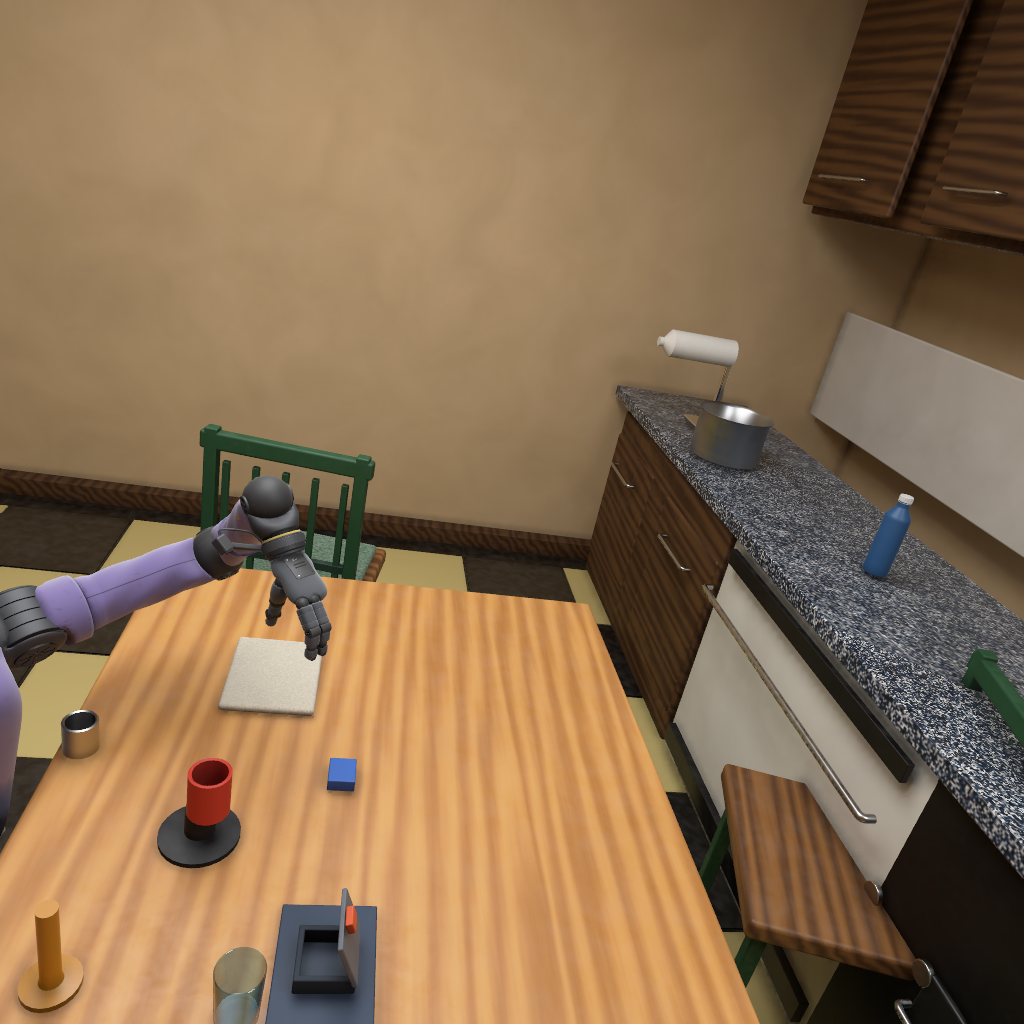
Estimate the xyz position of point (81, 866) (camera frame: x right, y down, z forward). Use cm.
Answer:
(-59.7, 49.2, 109.0)

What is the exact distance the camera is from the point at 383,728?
4.798 ft

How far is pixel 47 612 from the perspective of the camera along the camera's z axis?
1.174 metres

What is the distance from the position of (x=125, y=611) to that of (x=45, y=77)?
8.830ft

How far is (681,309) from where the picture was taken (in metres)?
3.638

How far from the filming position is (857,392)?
11.789 feet

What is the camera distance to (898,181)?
9.028ft

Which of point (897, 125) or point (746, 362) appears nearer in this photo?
point (897, 125)

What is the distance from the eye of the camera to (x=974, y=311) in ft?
10.881

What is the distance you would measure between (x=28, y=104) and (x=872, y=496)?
3960 millimetres

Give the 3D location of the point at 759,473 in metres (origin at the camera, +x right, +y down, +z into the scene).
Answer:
(0.921, -0.143, 2.921)

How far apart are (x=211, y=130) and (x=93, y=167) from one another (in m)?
0.486

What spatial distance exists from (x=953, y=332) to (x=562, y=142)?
73.96 inches

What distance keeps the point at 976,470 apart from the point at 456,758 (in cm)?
235.9

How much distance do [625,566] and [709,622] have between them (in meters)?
0.814

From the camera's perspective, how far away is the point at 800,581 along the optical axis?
211.4cm

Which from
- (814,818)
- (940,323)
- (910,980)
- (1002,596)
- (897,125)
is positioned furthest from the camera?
(940,323)

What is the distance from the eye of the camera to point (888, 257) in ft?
12.011

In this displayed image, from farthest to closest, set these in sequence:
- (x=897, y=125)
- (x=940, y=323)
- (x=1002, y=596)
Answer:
(x=940, y=323), (x=1002, y=596), (x=897, y=125)

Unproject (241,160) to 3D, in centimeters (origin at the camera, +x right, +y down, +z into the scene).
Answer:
(-108.2, -140.5, 314.1)

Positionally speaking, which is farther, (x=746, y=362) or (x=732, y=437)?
(x=746, y=362)

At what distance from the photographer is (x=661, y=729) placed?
9.316ft

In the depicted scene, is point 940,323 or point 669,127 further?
point 940,323
